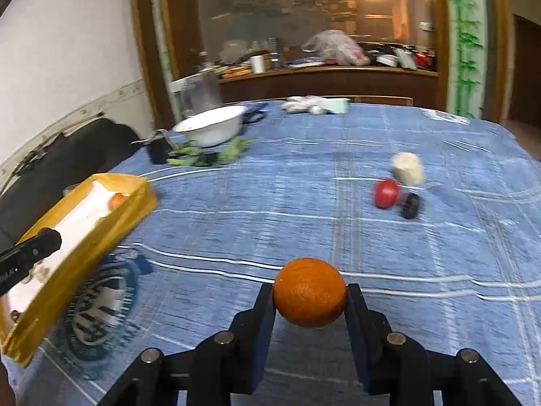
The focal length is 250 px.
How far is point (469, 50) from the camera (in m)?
0.657
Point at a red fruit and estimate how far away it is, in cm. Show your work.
Position in the image: (386, 190)
Endpoints: (373, 193), (399, 193)
Apparent size = 399 - 373 = 26 px
Actual size ≈ 2.6 cm
Distance from the camera = focal length × actual size / apparent size = 250 × 2.6 / 26 = 25.0 cm
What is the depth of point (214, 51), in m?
1.010
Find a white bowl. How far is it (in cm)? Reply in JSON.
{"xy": [215, 126], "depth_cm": 40.2}
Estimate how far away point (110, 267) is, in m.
0.215
